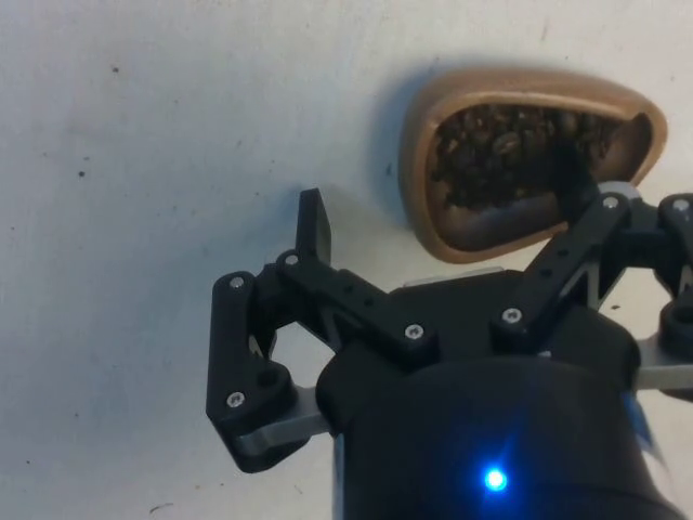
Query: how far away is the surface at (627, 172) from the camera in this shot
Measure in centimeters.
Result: Approximately 25.0 cm
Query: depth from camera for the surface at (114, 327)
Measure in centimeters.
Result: Approximately 30.3 cm
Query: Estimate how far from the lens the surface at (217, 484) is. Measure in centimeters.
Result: Approximately 37.8 cm
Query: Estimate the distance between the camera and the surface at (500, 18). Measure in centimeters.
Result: Approximately 22.7 cm
